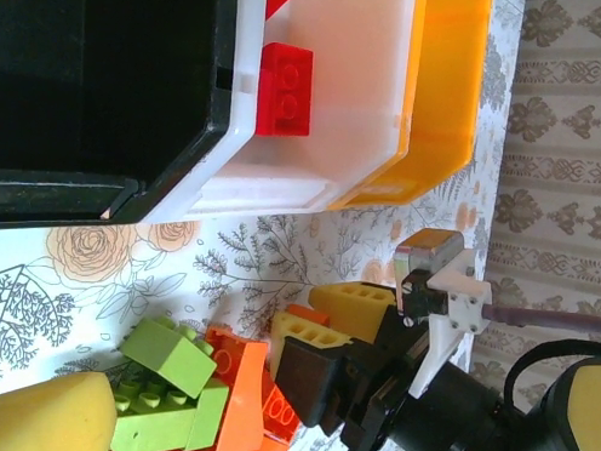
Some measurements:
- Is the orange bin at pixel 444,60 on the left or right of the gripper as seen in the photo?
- Easy: right.
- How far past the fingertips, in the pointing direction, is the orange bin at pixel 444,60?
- The orange bin at pixel 444,60 is 29.6 centimeters ahead.
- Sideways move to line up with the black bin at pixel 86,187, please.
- 8.3 centimeters left, roughly.
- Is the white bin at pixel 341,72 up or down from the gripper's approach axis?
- Move up.
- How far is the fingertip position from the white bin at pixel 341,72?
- 20.5 centimeters, roughly.
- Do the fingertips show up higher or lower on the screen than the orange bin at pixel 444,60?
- The fingertips are lower in the photo.
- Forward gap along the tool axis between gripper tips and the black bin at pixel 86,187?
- About 7.4 centimeters along the axis.
